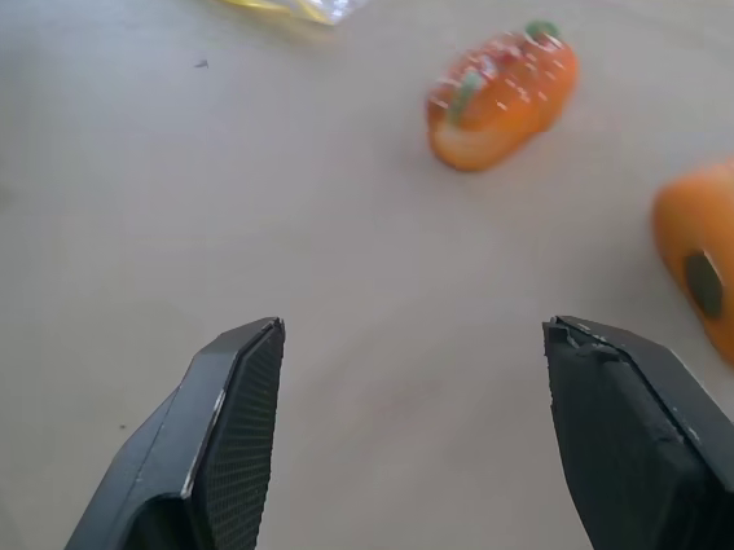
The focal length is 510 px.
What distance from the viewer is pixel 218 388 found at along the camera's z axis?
0.070 m

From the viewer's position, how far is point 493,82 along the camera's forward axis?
0.646ft

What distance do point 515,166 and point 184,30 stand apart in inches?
8.48

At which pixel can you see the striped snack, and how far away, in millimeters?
(499, 92), 197 millimeters

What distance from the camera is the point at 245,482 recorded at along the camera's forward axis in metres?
0.072

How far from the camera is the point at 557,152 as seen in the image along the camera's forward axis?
0.230 metres

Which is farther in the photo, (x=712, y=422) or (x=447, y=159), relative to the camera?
(x=447, y=159)

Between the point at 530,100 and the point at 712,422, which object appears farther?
the point at 530,100

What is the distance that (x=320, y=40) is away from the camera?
29.1cm

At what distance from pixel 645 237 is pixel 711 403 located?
152 mm

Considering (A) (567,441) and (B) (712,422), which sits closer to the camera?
(B) (712,422)

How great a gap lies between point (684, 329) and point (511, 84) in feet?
0.363

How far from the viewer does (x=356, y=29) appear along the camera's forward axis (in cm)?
29.7

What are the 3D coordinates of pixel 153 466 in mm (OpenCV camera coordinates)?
(-26, 23, 61)

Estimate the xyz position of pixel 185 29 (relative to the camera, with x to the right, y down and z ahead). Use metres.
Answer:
(-0.109, -0.148, 0.302)

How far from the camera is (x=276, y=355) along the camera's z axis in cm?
9.5

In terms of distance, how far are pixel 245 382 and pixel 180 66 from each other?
257 millimetres

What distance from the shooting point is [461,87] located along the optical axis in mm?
199

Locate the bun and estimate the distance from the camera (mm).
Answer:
(722, 259), 154 mm
